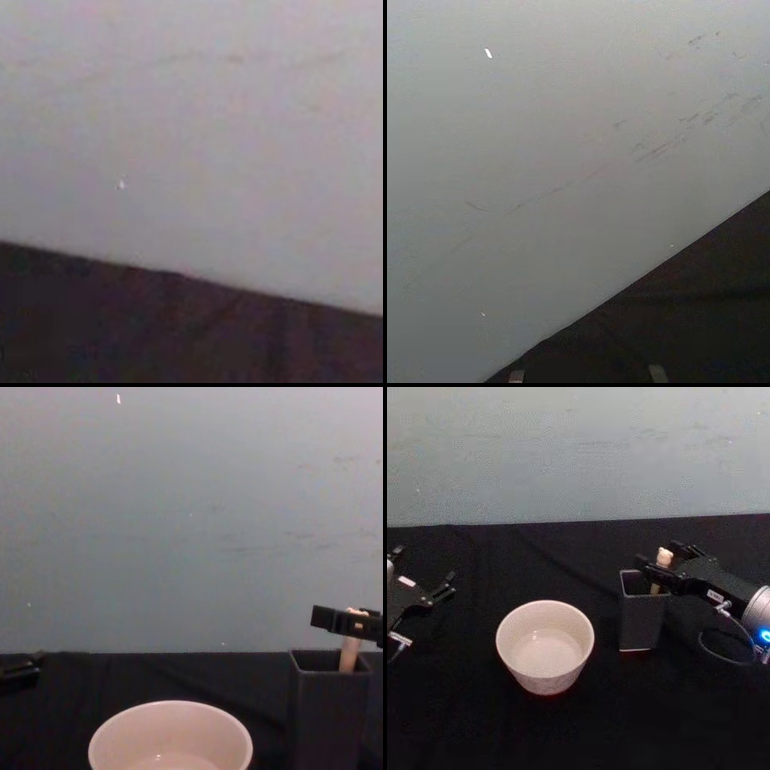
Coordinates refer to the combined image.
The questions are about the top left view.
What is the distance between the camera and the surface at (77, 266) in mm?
677 mm.
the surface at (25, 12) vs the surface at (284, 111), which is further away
The surface at (25, 12).
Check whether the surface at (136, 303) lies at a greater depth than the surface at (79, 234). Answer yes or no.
No.
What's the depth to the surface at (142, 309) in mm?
575 mm.
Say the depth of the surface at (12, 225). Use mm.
767 mm.
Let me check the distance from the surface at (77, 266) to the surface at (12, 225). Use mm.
125 mm.
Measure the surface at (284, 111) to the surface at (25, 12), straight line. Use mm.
240 mm.
